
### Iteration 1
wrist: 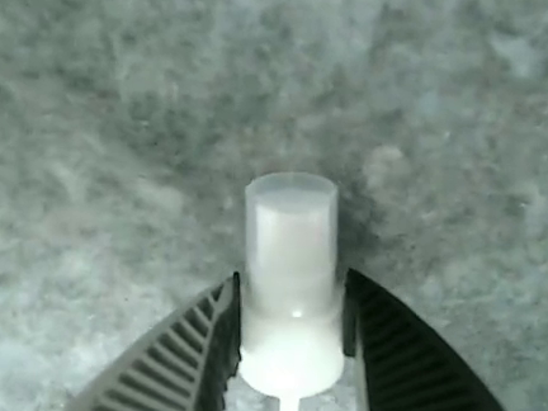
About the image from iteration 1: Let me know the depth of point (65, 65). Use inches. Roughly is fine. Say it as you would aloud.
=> four inches

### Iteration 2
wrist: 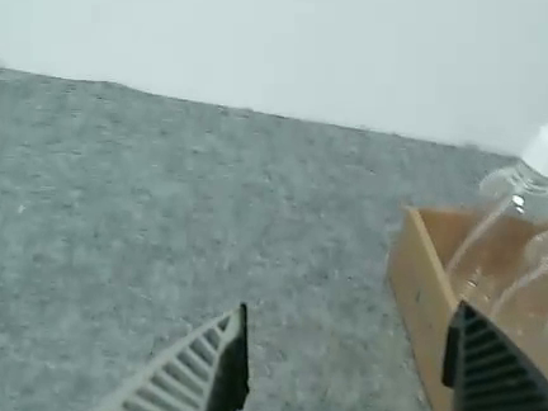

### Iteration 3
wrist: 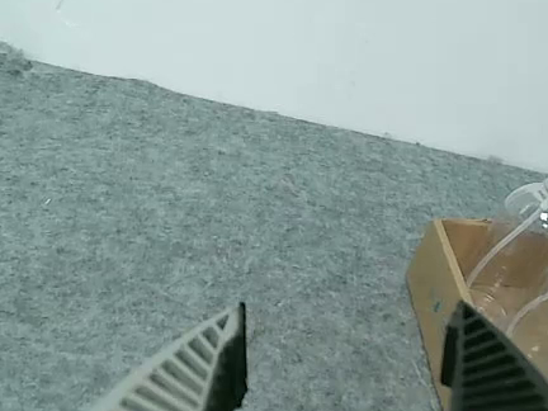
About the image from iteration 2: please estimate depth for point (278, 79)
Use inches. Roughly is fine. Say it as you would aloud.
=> nineteen inches
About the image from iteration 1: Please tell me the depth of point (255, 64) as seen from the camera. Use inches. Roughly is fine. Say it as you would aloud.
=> four inches
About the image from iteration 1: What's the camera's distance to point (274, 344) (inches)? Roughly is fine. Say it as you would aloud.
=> five inches
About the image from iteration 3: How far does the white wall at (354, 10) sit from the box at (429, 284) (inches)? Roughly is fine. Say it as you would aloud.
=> nine inches
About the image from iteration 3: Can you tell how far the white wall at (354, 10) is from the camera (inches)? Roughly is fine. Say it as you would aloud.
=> eighteen inches
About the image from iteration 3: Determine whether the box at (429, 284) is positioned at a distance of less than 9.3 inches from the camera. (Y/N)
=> N
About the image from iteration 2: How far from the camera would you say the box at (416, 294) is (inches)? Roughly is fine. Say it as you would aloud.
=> thirteen inches
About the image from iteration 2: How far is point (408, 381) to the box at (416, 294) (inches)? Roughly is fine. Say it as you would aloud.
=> two inches
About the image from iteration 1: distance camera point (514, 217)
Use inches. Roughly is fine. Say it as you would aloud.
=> five inches
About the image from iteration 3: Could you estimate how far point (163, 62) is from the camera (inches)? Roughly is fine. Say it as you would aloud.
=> twenty inches
